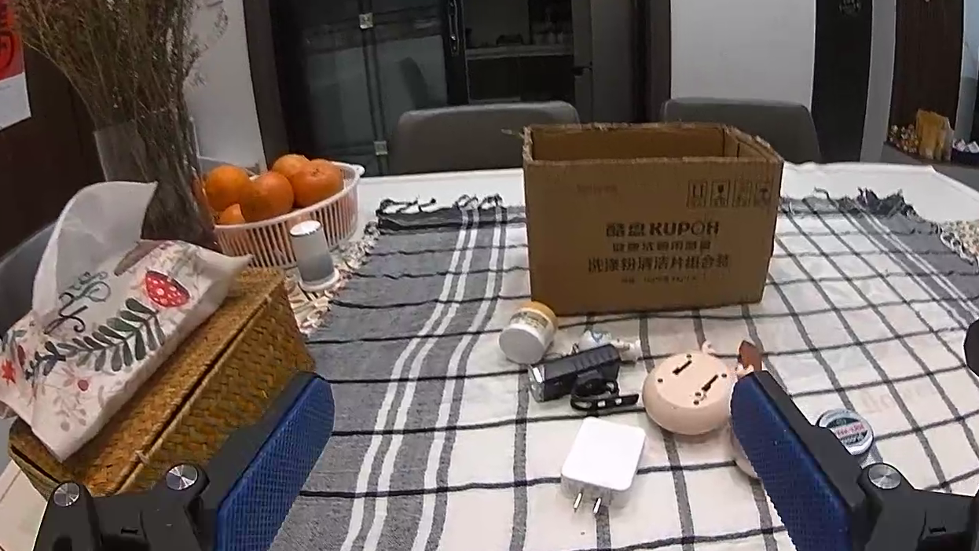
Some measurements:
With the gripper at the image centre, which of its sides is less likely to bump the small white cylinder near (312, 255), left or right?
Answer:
Right.
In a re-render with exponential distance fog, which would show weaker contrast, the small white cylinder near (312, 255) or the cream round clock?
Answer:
The small white cylinder.
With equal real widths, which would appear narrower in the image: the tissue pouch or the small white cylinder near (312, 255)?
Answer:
The small white cylinder.
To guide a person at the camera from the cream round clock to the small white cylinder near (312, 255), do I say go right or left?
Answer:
Left.
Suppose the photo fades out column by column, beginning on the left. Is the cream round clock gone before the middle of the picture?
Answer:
No.
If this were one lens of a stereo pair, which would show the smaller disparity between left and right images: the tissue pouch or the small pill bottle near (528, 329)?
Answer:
The small pill bottle.
